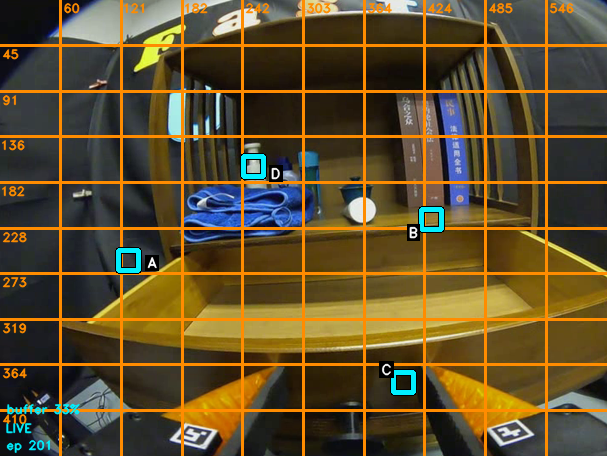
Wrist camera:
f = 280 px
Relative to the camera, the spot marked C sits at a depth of 0.12 m.
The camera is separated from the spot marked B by 0.35 m.
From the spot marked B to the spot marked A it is 1.34 m.
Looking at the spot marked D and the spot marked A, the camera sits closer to the spot marked D.
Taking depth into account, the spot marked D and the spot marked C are 0.54 m apart.
